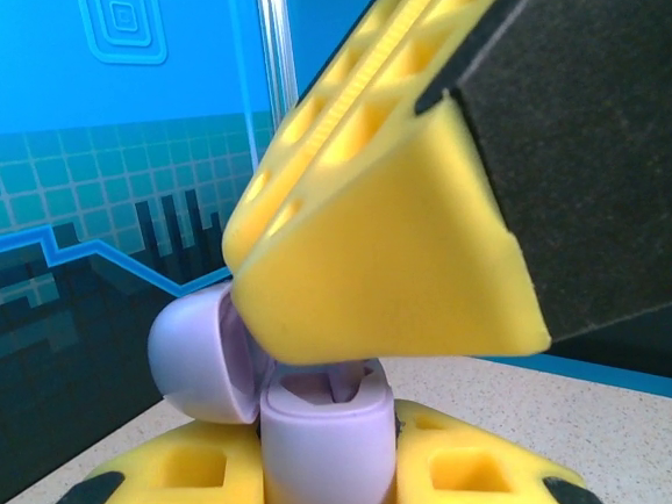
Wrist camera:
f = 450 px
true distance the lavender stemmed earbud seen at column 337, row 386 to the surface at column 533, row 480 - 3cm
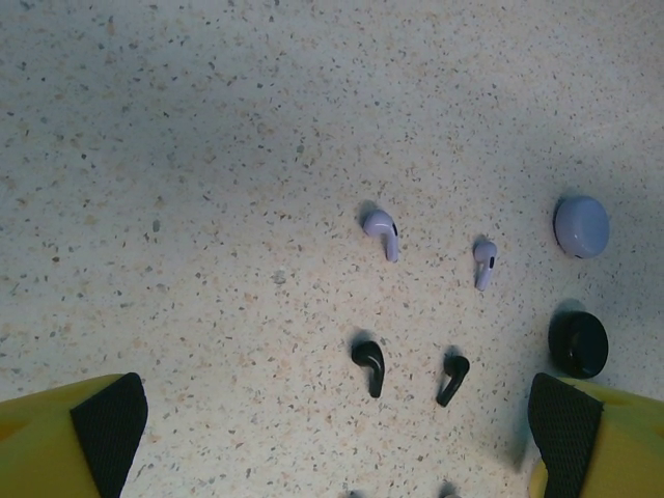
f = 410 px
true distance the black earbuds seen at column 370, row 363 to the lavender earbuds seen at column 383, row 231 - 7cm
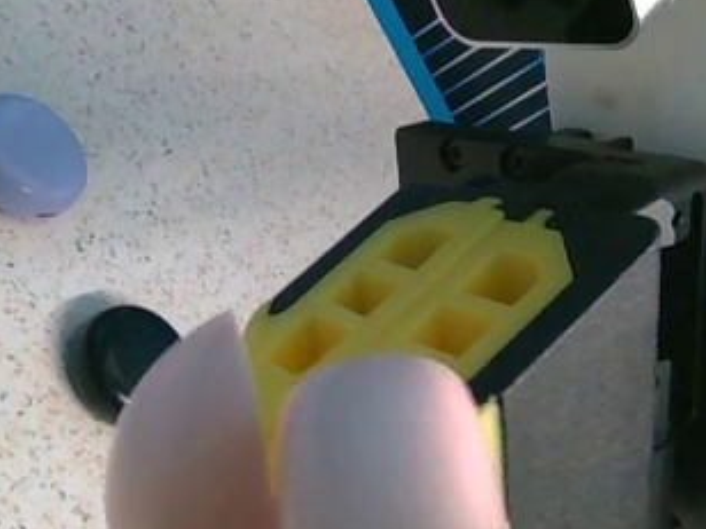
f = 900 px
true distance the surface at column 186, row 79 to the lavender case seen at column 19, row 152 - 15cm
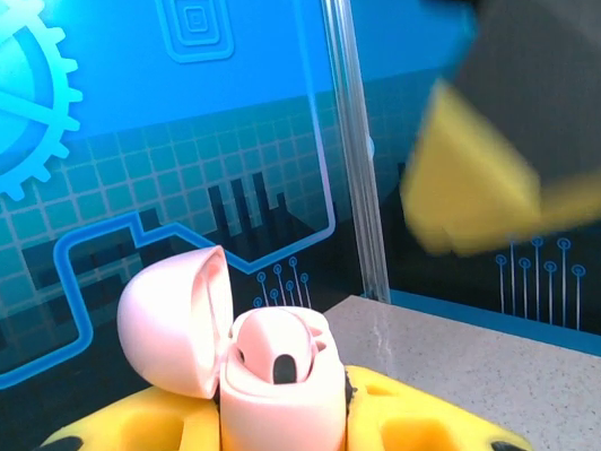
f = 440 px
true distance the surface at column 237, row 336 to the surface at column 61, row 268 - 54cm
